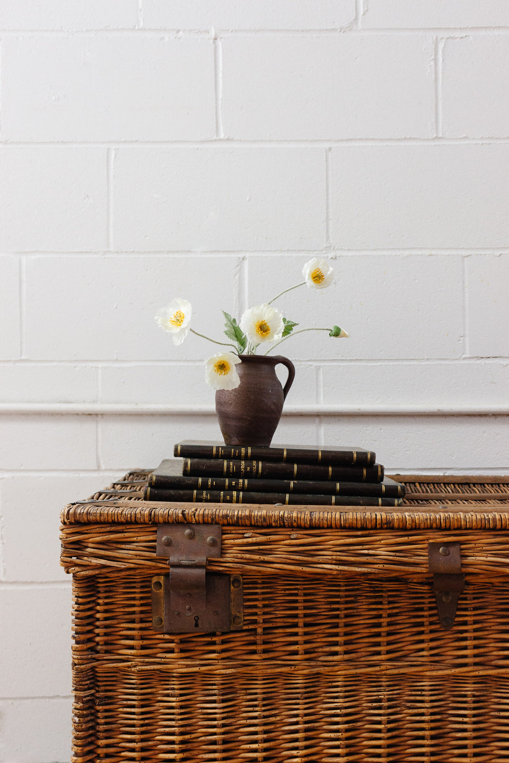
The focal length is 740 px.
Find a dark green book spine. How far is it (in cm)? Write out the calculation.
Pixel: (273, 487)
Edges: (147, 487), (404, 489)
Size in the image = sqrt((404 - 147)^2 + (489 - 487)^2) = 257 px
Physical size ≈ 35.9 cm
Depth = focal length * physical size / size in the image = 740 * 35.9 / 257 = 103.4 cm
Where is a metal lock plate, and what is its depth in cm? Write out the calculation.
Pixel: (194, 584)
Edges: (180, 524), (205, 631)
Size in the image = sqrt((205 - 180)^2 + (631 - 524)^2) = 110 px
Physical size ≈ 14.7 cm
Depth = focal length * physical size / size in the image = 740 * 14.7 / 110 = 98.9 cm
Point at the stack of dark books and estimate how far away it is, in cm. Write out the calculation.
Pixel: (272, 477)
Edges: (150, 474), (404, 488)
Size in the image = sqrt((404 - 150)^2 + (488 - 474)^2) = 254 px
Physical size ≈ 35.9 cm
Depth = focal length * physical size / size in the image = 740 * 35.9 / 254 = 104.6 cm
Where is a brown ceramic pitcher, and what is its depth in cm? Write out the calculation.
Pixel: (253, 401)
Edges: (234, 444), (275, 355)
Size in the image = sqrt((275 - 234)^2 + (444 - 355)^2) = 98 px
Physical size ≈ 14.8 cm
Depth = focal length * physical size / size in the image = 740 * 14.8 / 98 = 111.8 cm
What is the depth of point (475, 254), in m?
1.44
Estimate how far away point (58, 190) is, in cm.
143.7
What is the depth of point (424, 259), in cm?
143.5
